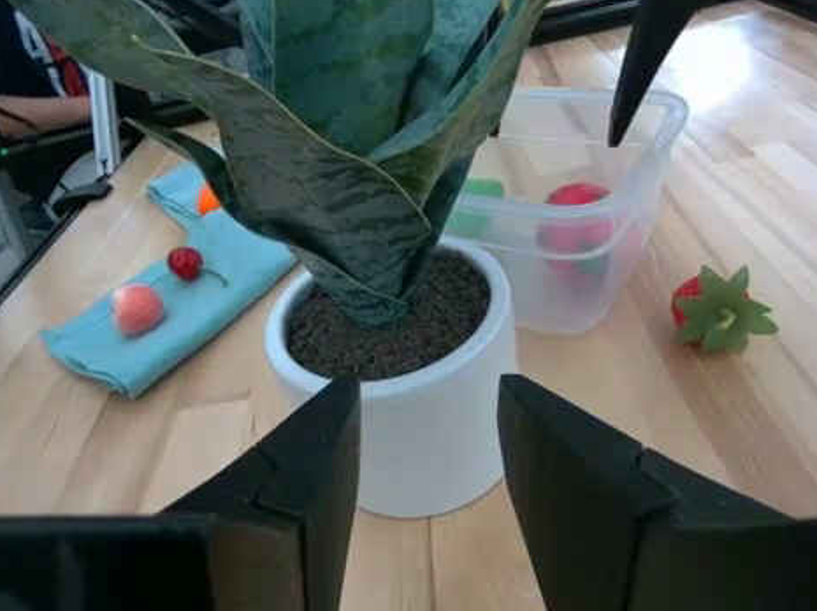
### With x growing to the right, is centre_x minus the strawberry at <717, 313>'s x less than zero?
yes

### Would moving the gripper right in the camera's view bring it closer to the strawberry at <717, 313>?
yes

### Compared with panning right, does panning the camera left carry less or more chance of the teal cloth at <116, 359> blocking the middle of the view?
more

